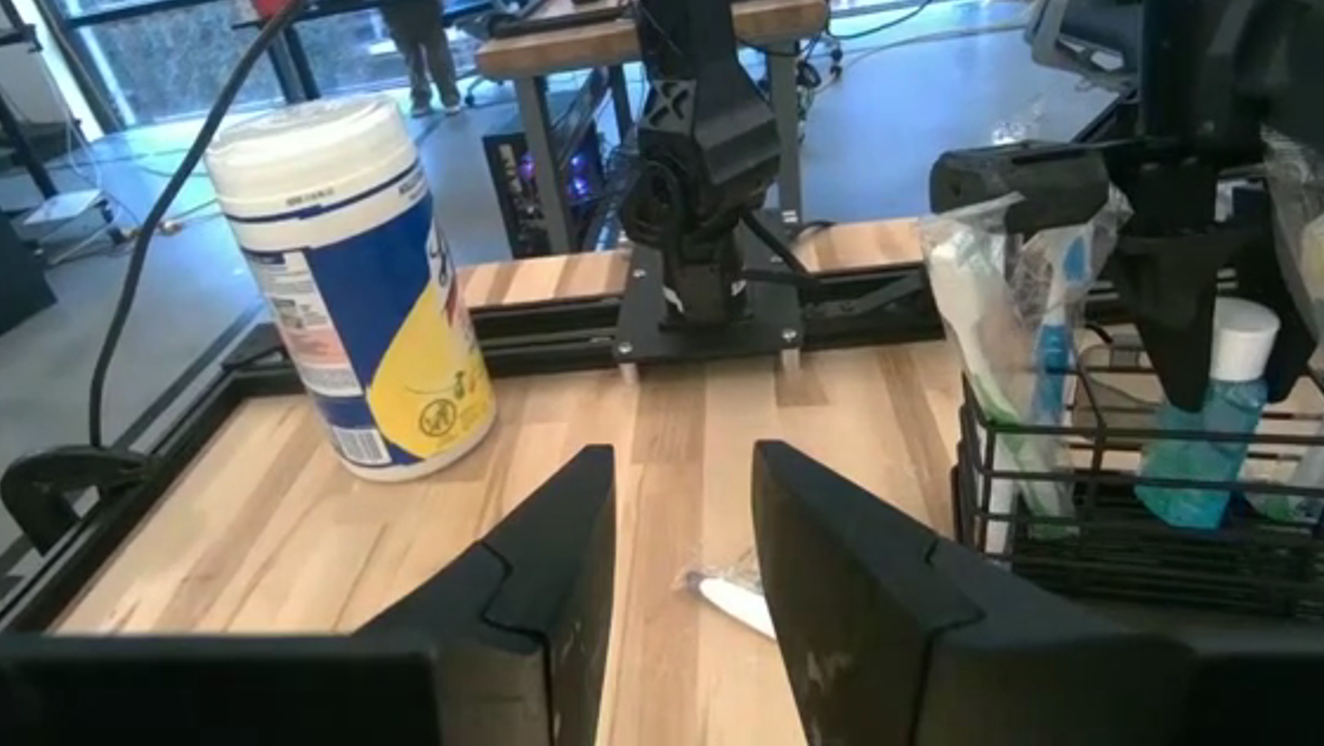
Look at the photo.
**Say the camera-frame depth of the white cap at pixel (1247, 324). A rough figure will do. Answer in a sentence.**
Its depth is about 253 millimetres.

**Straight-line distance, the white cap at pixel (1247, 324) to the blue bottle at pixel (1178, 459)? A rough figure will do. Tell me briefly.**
Around 55 millimetres, point to point.

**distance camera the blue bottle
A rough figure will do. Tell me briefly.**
Approximately 277 millimetres.

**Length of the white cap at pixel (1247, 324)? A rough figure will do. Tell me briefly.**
Approximately 28 millimetres.

